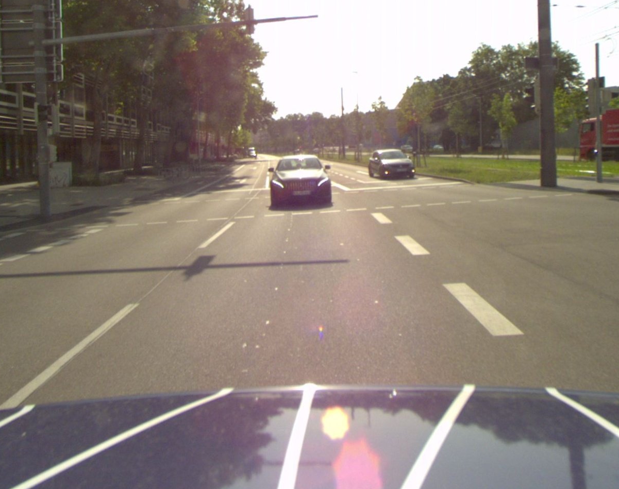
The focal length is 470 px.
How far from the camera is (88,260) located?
830 cm

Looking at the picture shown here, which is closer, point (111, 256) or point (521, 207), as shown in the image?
point (111, 256)

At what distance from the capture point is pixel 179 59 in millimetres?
24503

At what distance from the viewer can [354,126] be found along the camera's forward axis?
48.8 metres

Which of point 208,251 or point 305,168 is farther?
point 305,168

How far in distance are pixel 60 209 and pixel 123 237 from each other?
7008mm

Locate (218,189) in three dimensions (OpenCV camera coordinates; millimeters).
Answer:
(-4370, -2687, 22574)

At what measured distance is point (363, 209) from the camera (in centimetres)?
1279

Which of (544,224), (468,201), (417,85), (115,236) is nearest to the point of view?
(544,224)

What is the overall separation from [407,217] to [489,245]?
3.42 m

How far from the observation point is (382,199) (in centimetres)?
1485

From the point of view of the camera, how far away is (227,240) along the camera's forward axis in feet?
30.9

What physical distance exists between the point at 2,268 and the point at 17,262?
334 millimetres

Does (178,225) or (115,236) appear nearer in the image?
(115,236)

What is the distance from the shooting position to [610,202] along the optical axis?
11.6 metres

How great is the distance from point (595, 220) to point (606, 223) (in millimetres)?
357

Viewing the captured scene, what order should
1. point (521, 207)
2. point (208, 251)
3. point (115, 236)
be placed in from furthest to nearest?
point (521, 207)
point (115, 236)
point (208, 251)

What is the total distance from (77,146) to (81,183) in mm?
22470

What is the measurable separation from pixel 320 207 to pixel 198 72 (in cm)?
2385

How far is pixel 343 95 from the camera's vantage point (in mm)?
61882

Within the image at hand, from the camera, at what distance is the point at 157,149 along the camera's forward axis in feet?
210

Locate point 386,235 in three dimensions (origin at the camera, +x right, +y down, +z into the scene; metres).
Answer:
(1.50, -0.20, 9.18)

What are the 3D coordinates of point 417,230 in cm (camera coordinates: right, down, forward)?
(217, -32, 945)
